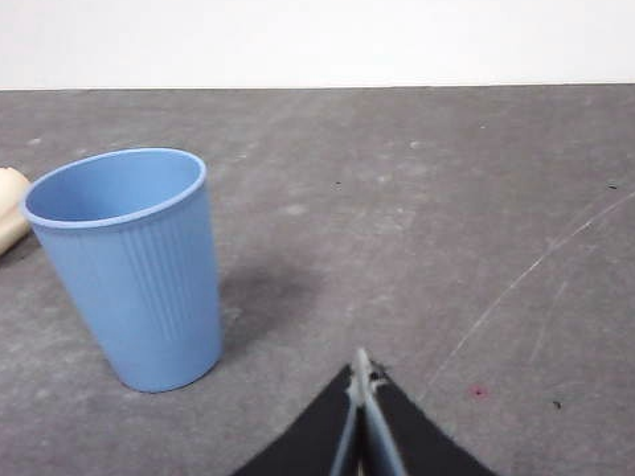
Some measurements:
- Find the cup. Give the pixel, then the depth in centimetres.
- (131,265), 26.6 cm
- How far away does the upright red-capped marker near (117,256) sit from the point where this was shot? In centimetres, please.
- This image doesn't seem to have an upright red-capped marker in it.
